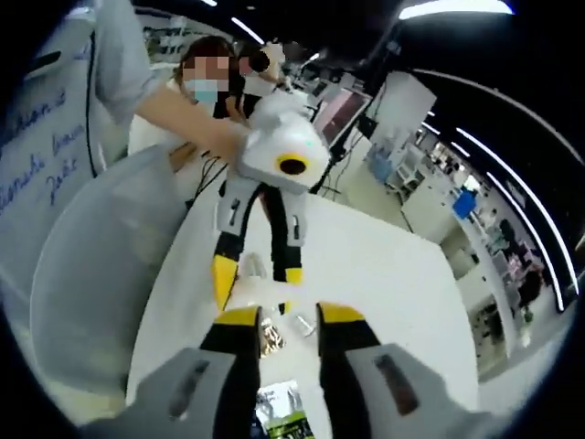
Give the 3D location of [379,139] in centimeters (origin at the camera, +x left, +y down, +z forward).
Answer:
(-196.2, -174.5, 365.6)

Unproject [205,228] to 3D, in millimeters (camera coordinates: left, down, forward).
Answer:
(186, 21, 390)

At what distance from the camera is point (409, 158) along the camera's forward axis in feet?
9.18

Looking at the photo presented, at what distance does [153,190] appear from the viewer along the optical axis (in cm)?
29.2

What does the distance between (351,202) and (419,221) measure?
1.12m

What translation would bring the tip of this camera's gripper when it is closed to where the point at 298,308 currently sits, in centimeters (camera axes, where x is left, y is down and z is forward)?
(-0.4, 11.9, 21.7)

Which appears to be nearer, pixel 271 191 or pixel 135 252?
pixel 271 191

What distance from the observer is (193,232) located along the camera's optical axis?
0.37m

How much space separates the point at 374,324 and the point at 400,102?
446.8 centimetres

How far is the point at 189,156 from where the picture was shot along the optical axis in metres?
0.77

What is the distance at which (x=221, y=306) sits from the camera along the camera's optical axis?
14.4 centimetres

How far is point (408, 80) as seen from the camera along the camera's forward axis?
275.6cm

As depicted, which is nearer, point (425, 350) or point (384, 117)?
point (425, 350)

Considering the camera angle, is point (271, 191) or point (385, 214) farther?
point (385, 214)

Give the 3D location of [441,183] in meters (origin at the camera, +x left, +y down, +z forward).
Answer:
(-2.230, -0.520, 2.153)

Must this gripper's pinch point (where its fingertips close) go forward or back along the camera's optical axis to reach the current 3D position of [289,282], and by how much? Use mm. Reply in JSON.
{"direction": "forward", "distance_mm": 50}

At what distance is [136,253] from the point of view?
0.26 metres

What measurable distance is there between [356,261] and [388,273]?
12.7 cm

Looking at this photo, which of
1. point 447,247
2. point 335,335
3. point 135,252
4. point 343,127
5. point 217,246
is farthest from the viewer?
point 447,247

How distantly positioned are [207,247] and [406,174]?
337.9 centimetres

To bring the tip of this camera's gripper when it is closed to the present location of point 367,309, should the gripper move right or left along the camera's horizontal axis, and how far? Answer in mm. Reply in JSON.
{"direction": "right", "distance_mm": 174}

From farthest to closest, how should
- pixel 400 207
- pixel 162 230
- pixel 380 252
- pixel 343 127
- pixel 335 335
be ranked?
pixel 400 207 → pixel 380 252 → pixel 343 127 → pixel 162 230 → pixel 335 335

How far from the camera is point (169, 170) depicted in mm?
327

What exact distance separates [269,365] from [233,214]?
25.7 cm

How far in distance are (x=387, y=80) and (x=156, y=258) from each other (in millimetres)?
5074

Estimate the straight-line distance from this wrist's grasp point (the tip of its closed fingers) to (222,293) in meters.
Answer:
0.07

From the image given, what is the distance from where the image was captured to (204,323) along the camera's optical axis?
25.7 cm
